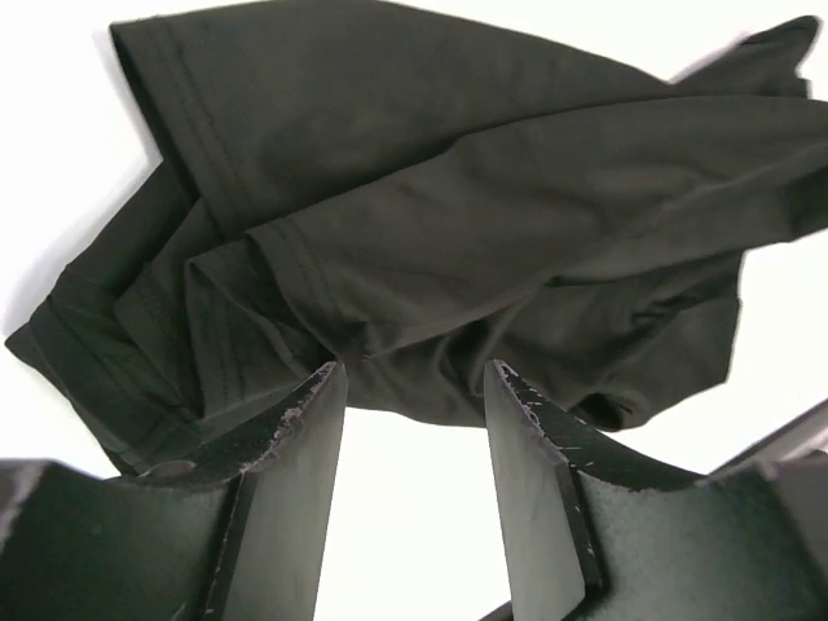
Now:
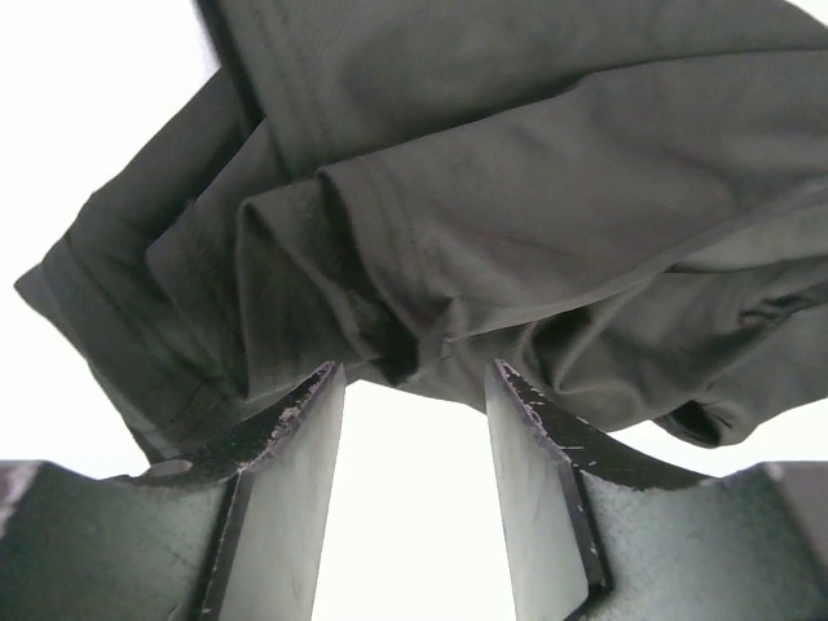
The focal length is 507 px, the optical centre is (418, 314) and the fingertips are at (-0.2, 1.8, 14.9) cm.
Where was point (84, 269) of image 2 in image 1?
[64, 324]
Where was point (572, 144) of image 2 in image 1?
[453, 192]
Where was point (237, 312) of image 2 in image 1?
[190, 349]
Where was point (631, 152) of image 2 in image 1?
[511, 193]
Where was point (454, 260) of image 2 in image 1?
[361, 292]
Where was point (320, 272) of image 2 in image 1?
[253, 310]
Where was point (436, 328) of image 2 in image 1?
[352, 348]
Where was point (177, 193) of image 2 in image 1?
[136, 259]
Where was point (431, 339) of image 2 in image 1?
[349, 357]
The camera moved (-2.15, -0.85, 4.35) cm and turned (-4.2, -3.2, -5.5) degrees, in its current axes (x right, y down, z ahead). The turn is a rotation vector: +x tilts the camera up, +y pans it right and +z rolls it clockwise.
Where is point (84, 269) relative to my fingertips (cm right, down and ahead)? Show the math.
Same point in image 1: (64, 324)
Lens distortion: small, but there's too little parallax to triangulate reliably
Depth by eye ~ 13.8 cm
Right of the camera = (x - centre x) * depth / focal length = (84 - 418) * 13.8 / 507 = -9.1 cm
Down from the camera = (y - centre y) * depth / focal length = (269 - 314) * 13.8 / 507 = -1.2 cm
From the fingertips = (right, down, depth) - fingertips = (-9.1, -1.2, 13.8) - (-0.2, 1.8, 14.9) = (-8.9, -3.0, -1.1) cm
Between the fingers? no
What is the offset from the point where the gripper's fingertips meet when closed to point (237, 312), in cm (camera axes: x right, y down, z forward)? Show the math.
Same point in image 1: (190, 349)
Lens distortion: small
Corrected for the turn = (190, 349) rotated by (4.2, 3.2, 5.5) degrees = (223, 291)
Parallax in y = 291 - 312 = -21 px
Pixels from centre = 291 - 314 = -23 px
Depth = (focal length * move down - pixels from centre * move ahead) / parallax = (507 * (-0.85) - (-23) * 4.35) / (-21) = (-430.95 - (-100.05)) / (-21) = -330.9 / (-21) = 15.8 cm
Right of the camera = (x - centre x) * depth / focal length = (237 - 418) * 15.8 / 507 = -5.6 cm
Down from the camera = (y - centre y) * depth / focal length = (312 - 314) * 15.8 / 507 = -0.1 cm
From the fingertips = (right, down, depth) - fingertips = (-5.6, -0.1, 15.8) - (-0.2, 1.8, 14.9) = (-5.4, -1.9, 0.9) cm
Between the fingers? no
